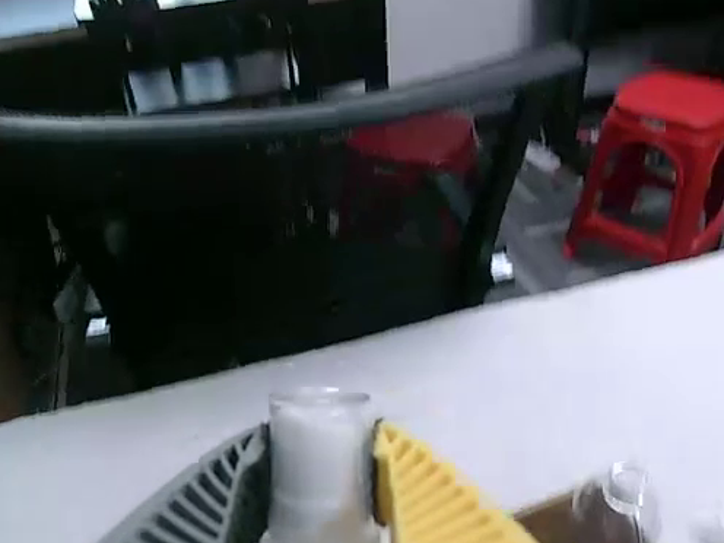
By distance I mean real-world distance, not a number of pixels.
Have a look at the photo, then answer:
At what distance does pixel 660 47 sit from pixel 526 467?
1.997 meters

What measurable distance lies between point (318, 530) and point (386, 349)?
1.359ft

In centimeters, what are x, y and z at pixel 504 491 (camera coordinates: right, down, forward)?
(9.2, 14.2, 42.5)

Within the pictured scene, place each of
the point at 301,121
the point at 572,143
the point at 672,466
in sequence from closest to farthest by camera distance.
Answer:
the point at 672,466, the point at 301,121, the point at 572,143

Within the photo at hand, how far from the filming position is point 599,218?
155.7cm

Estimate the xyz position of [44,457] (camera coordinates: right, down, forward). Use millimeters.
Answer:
(-241, 141, 489)

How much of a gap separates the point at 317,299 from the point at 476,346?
0.267 m

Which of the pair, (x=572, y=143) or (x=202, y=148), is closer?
(x=202, y=148)

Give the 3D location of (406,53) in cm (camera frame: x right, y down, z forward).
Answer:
(14.1, -69.6, 215.0)

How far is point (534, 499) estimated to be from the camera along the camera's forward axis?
418 millimetres

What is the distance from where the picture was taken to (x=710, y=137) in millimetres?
1328

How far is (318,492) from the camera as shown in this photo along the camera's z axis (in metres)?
0.120

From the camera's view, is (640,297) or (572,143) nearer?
(640,297)

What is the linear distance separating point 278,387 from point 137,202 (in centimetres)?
25.8

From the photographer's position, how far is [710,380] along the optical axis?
0.472 m

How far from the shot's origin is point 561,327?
0.526 metres

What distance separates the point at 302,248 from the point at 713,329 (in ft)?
1.268

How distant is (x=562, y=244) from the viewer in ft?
5.248

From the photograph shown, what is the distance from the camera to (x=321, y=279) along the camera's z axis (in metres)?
0.727

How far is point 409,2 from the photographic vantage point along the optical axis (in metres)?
2.050

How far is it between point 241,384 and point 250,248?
0.211 meters

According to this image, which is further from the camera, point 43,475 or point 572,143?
point 572,143

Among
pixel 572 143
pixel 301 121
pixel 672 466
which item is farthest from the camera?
pixel 572 143
